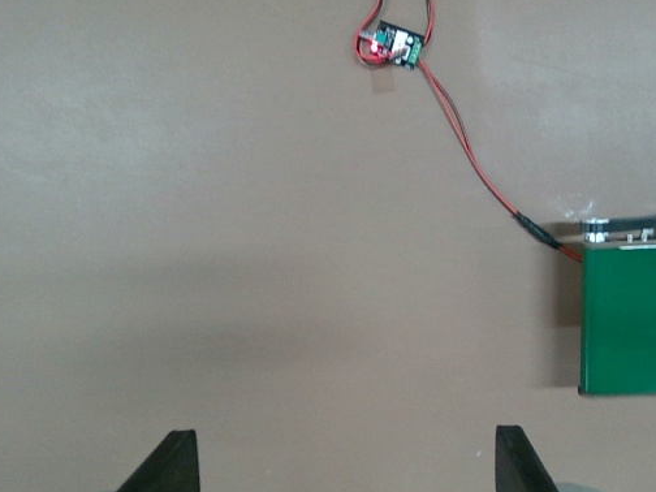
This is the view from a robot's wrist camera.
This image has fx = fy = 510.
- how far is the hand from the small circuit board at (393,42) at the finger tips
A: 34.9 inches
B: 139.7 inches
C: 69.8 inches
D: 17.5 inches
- D
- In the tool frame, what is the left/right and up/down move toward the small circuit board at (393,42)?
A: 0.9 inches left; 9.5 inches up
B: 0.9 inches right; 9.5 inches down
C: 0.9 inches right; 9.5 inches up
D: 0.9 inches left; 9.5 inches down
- C
